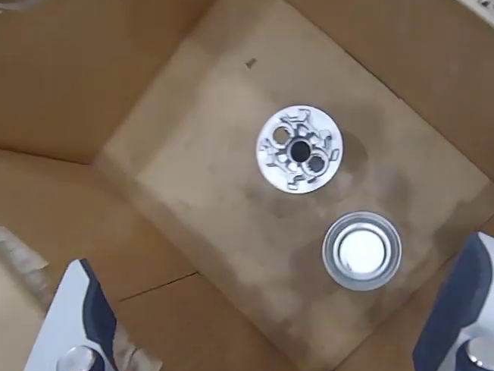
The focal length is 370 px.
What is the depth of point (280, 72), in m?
0.31
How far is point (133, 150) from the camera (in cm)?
33.2
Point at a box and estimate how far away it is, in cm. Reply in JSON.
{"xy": [82, 15], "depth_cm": 23.3}
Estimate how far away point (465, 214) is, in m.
0.28
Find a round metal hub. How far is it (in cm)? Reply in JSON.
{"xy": [301, 143], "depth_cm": 25.0}
